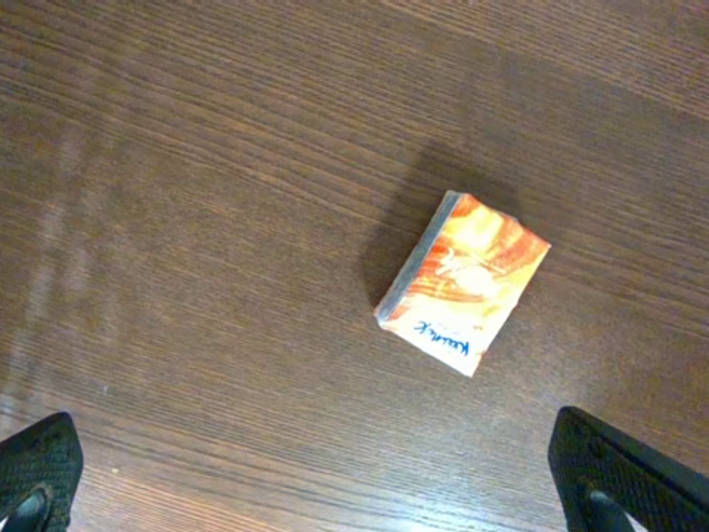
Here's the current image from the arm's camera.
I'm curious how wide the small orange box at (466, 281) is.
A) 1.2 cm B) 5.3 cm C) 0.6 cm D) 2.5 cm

B) 5.3 cm

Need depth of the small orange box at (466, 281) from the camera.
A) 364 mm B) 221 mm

B) 221 mm

